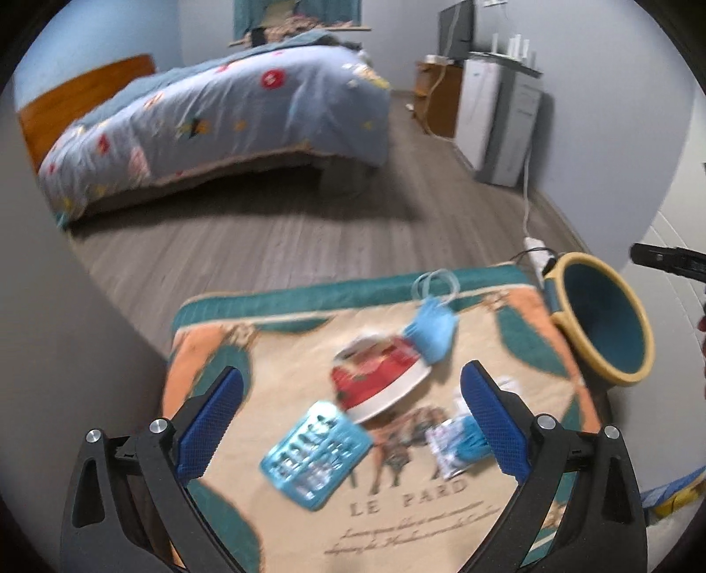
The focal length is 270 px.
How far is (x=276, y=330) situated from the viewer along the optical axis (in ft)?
0.991

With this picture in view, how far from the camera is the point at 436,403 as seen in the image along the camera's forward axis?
0.844ft

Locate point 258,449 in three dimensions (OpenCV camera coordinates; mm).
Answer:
(-94, 157, 223)

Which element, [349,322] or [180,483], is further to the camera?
[349,322]

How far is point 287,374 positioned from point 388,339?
11.5cm

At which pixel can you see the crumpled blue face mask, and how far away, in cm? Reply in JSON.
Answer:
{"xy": [430, 331], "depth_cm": 27.2}

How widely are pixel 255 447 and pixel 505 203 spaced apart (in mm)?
1157

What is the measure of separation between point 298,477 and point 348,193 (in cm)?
88.1

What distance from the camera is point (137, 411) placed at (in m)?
0.312

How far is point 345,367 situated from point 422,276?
0.517ft

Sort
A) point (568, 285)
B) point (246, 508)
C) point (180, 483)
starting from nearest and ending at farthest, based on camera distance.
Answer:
point (180, 483), point (246, 508), point (568, 285)

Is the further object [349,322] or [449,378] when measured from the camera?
[349,322]

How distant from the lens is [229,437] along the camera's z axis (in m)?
0.228

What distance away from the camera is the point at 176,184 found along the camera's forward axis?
0.846 m

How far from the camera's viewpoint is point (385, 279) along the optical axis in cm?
34.6

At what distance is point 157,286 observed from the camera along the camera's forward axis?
26.06 inches

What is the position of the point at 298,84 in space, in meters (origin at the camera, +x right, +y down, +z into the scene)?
(-0.164, -0.605, 0.616)

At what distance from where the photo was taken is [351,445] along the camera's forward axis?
225mm
